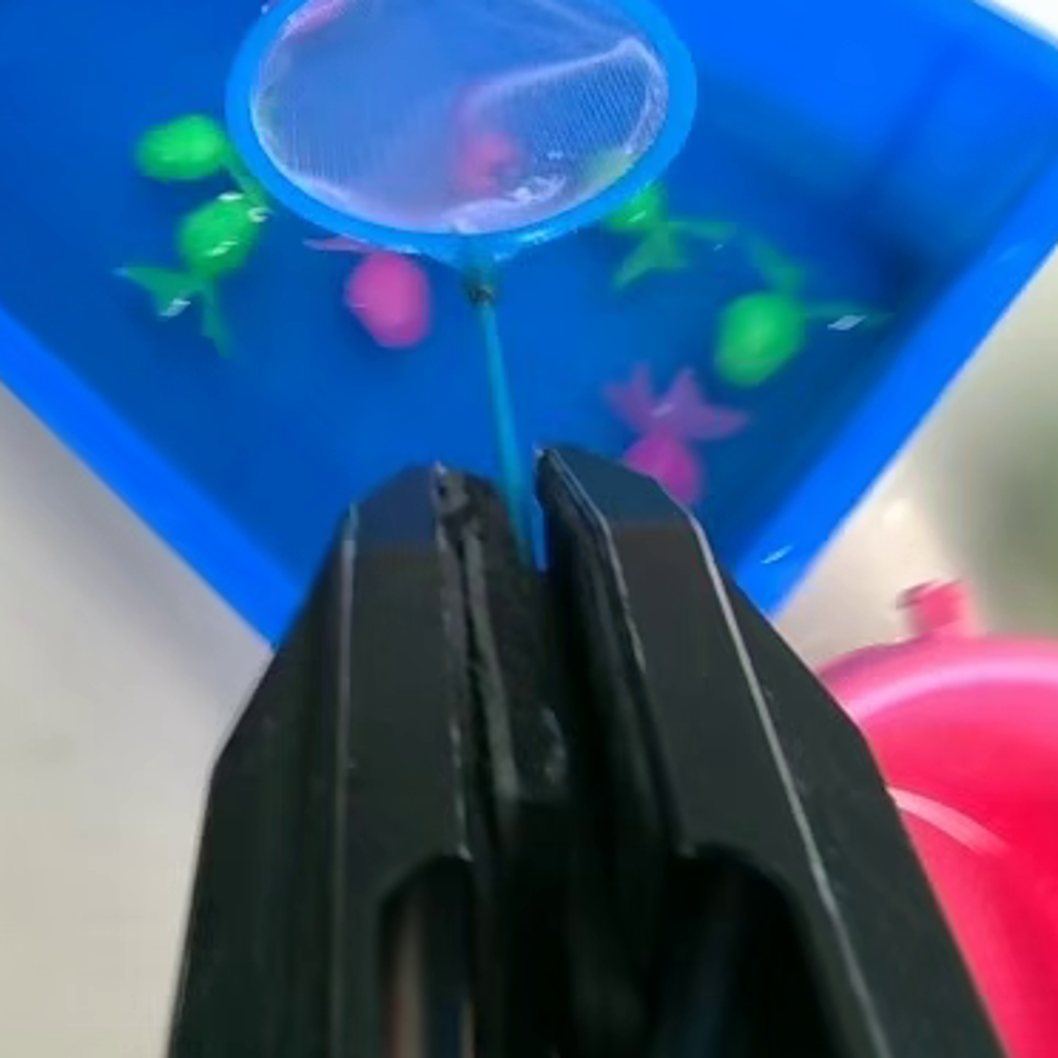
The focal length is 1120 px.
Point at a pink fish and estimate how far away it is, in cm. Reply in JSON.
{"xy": [678, 419], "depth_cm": 25.5}
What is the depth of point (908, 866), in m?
0.057
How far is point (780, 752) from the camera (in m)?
0.060
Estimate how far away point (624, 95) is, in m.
0.179
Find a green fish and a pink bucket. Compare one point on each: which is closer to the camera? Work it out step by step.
Green fish: pixel (217, 240), depth: about 26.8 cm
Pink bucket: pixel (1045, 846), depth: about 20.4 cm
Comparison: 20.4 < 26.8
Closer to the camera: pink bucket
